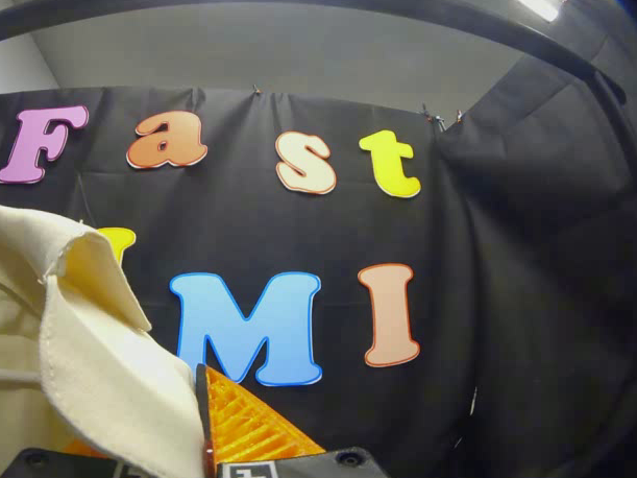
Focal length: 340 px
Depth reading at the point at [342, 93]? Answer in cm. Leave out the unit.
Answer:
260.5
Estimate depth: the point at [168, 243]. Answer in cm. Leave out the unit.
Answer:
71.8
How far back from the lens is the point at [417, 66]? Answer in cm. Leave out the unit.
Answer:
235.1
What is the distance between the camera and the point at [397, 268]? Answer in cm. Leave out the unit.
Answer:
87.6
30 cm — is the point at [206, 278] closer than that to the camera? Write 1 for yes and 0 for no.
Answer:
0
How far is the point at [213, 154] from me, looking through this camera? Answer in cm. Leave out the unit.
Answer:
87.2
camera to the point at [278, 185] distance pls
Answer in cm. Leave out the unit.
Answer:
88.5
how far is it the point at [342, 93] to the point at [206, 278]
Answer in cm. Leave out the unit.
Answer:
245.2
